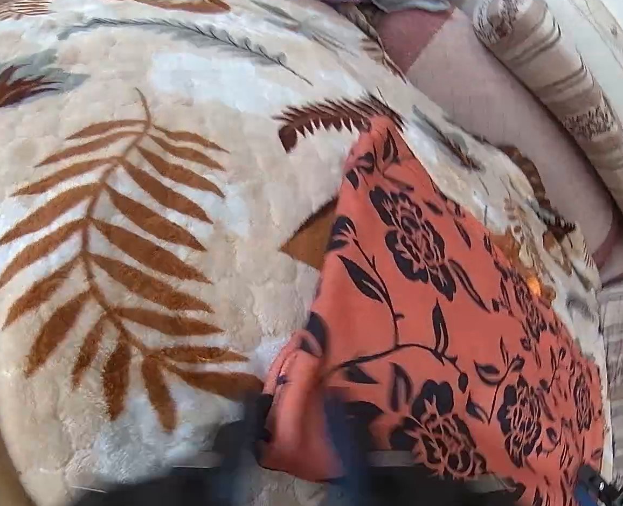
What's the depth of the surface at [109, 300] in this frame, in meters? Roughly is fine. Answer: 0.10 m
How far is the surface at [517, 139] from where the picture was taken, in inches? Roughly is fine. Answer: 21 in
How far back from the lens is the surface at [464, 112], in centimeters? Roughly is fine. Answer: 54 cm
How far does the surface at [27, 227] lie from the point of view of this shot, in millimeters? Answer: 99 mm
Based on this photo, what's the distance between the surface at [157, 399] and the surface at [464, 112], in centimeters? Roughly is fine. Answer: 65 cm
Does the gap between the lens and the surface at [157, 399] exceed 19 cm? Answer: No
